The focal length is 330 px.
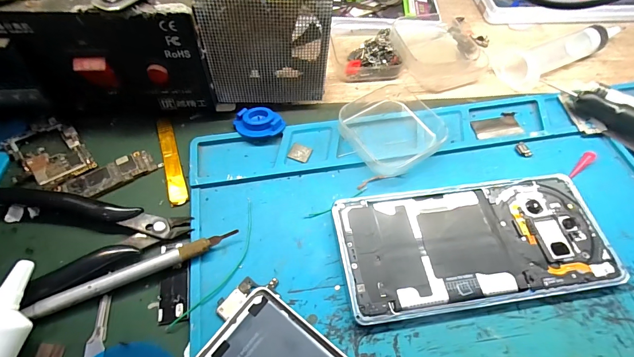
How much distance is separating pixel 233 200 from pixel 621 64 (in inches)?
14.49

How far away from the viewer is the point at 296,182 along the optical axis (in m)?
0.22

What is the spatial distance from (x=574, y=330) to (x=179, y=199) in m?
0.24

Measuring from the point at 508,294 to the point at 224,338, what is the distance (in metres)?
0.15

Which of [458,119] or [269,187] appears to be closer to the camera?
[269,187]

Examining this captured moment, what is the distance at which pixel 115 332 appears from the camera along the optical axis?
0.17 meters

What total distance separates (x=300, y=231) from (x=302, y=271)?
25 mm

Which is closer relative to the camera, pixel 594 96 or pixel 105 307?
pixel 105 307

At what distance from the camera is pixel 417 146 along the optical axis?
0.24 meters

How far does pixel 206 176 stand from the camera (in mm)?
219

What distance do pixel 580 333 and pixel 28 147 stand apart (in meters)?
0.36

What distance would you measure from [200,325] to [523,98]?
285 mm

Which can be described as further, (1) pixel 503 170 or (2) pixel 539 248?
(1) pixel 503 170

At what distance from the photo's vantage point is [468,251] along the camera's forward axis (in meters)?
0.19

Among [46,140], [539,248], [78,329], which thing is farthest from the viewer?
[46,140]

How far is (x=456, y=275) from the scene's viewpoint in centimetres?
18.7

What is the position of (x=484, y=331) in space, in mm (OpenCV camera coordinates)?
(91, 83, 180)

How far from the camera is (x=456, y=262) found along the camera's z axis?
0.19 meters

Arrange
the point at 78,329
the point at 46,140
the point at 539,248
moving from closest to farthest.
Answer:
the point at 78,329
the point at 539,248
the point at 46,140

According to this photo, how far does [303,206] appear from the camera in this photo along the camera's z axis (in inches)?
8.43

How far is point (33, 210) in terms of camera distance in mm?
203

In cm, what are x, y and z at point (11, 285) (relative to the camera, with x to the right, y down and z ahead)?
(-14.5, 5.1, 15.8)

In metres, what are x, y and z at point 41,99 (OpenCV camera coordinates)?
(-0.177, -0.051, 0.212)
